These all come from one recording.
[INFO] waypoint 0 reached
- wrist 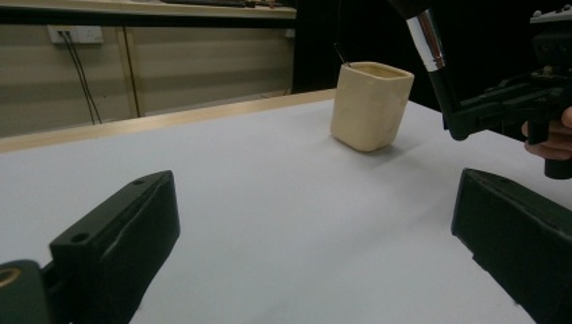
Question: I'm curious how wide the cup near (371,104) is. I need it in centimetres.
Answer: Around 9.8 cm, I'd say.

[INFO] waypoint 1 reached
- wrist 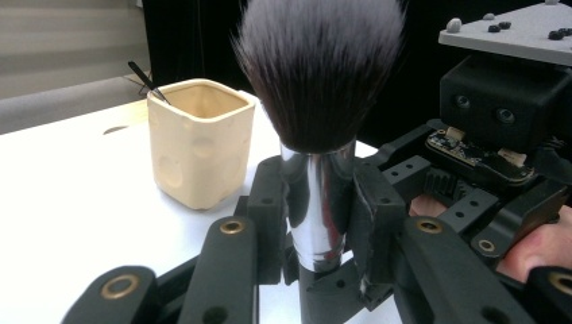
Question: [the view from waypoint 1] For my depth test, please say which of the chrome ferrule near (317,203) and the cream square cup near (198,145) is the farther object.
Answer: The cream square cup lies farther out.

